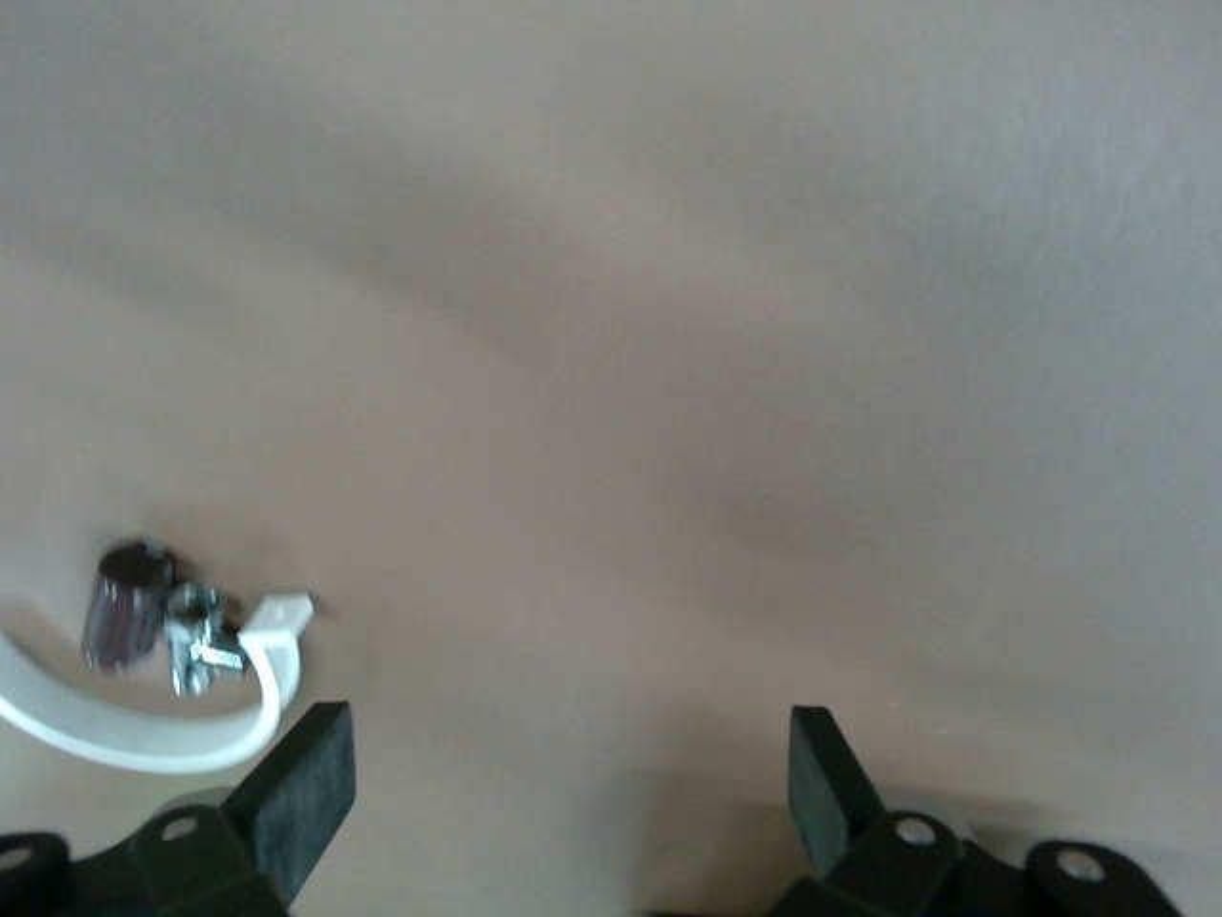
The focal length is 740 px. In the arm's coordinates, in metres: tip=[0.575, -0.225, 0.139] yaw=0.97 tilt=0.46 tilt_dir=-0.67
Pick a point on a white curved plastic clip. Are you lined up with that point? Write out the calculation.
White curved plastic clip: pixel (73, 721)
Going straight down, the gripper lands at: (600, 427)
Offset right in the picture ≈ -0.284 m
Offset up in the picture ≈ -0.171 m
Picture right, in the arm's axes = (cos(yaw), sin(yaw)) = (cos(0.97), sin(0.97)) = (0.565, 0.825)
Picture up, in the arm's axes = (-sin(yaw), cos(yaw)) = (-0.825, 0.565)
Move = offset right × picture right + offset up × picture up = -0.284 × (0.565, 0.825) + (-0.171) × (-0.825, 0.565) = (-0.019, -0.331) m
Target = tip + move = (0.575, -0.225) + (-0.019, -0.331) = (0.556, -0.556) m
Distance to move = √((-0.019)² + (-0.331)²) = 0.332 m
Lined up (within 0.02 m)? 0.332 ≥ 0.02, so no
